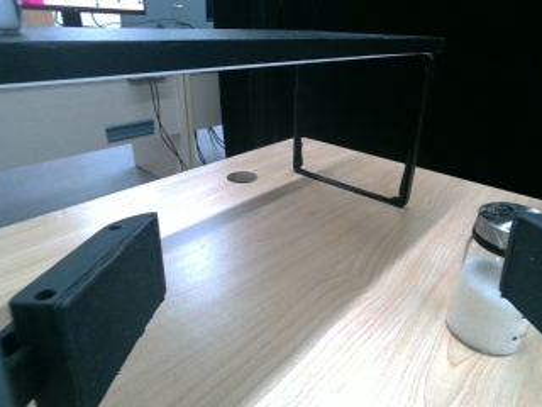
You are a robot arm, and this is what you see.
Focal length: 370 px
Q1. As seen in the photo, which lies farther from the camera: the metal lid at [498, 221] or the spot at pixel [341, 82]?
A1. The spot at pixel [341, 82]

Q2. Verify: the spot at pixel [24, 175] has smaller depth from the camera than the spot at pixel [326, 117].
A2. Nope

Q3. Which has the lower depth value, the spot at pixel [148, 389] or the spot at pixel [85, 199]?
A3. The spot at pixel [148, 389]

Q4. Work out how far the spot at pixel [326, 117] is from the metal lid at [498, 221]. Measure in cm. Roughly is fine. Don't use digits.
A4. One hundred twenty-two centimetres

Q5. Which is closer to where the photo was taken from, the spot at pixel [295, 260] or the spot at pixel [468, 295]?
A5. The spot at pixel [468, 295]

